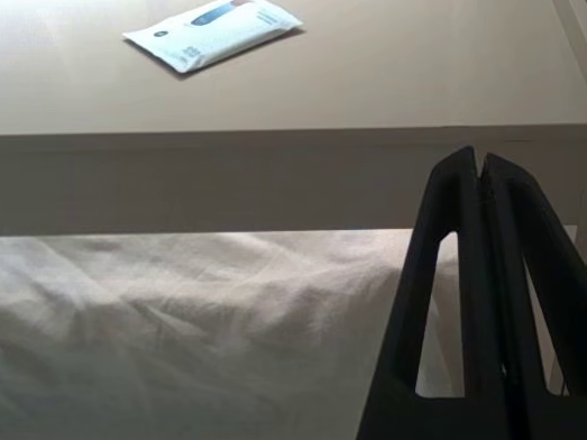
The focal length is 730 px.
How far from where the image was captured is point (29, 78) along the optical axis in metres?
0.625

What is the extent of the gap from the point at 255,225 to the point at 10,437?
535mm

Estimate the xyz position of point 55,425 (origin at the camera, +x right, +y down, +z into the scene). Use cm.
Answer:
(-28.1, 24.7, 94.2)

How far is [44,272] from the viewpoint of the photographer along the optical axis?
0.918 m

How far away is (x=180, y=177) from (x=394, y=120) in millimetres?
167

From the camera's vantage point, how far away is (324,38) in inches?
24.96

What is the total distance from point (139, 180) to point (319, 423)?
1.392ft

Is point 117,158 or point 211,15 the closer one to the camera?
point 117,158

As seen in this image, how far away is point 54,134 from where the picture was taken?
1.831ft

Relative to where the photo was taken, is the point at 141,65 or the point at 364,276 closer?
the point at 141,65

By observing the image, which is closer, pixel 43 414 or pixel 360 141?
pixel 360 141

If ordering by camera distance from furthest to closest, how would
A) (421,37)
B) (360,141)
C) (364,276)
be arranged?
(364,276) > (421,37) > (360,141)

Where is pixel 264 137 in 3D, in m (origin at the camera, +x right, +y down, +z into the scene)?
(-0.020, -0.060, 0.537)

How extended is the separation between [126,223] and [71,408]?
414mm

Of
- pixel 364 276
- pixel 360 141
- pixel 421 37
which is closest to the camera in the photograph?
pixel 360 141

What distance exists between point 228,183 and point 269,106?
0.218 feet

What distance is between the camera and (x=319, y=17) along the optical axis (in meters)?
0.667

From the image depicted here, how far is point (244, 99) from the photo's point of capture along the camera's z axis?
56.9 centimetres

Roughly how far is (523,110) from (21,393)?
0.700 meters

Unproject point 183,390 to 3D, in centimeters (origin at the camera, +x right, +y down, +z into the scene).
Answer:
(-12.5, 19.8, 89.0)

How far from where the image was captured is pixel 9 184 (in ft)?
1.939

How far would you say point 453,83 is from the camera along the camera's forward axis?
558mm

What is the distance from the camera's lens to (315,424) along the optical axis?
2.857 ft
